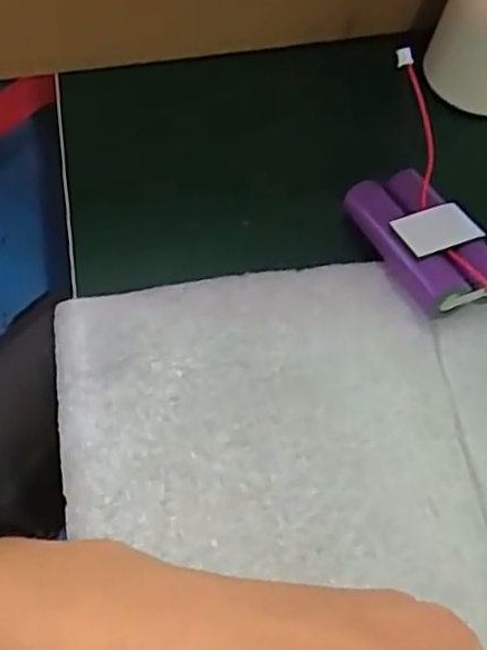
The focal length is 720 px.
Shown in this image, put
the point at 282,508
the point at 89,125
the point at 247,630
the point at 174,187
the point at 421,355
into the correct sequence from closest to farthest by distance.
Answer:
the point at 247,630 < the point at 282,508 < the point at 421,355 < the point at 89,125 < the point at 174,187

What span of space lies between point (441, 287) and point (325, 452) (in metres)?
0.075

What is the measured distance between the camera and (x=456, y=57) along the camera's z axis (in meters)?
0.342

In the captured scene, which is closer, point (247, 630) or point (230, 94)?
point (247, 630)

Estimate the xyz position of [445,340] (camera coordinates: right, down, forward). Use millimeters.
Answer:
(75, 5, 282)

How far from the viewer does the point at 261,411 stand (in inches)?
10.37

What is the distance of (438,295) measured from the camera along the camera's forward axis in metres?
0.273

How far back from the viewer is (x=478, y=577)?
0.244 metres

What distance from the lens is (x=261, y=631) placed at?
0.174 metres

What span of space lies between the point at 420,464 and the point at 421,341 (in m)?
0.047

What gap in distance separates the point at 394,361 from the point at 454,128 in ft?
0.551

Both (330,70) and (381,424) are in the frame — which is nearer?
(381,424)

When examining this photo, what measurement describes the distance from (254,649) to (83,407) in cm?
11.7

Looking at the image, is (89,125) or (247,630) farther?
(89,125)

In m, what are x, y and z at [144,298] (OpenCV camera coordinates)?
(-0.040, -0.011, 0.285)

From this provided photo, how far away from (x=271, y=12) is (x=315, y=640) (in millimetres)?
371

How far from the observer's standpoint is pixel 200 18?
0.422 metres

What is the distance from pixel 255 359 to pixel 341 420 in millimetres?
38

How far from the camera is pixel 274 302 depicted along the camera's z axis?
0.928ft

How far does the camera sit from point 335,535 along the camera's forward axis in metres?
0.246

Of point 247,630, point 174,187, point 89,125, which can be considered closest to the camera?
point 247,630

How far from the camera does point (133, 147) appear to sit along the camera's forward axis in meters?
0.375

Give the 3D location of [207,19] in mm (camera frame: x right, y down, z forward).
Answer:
(-22, -183, 424)
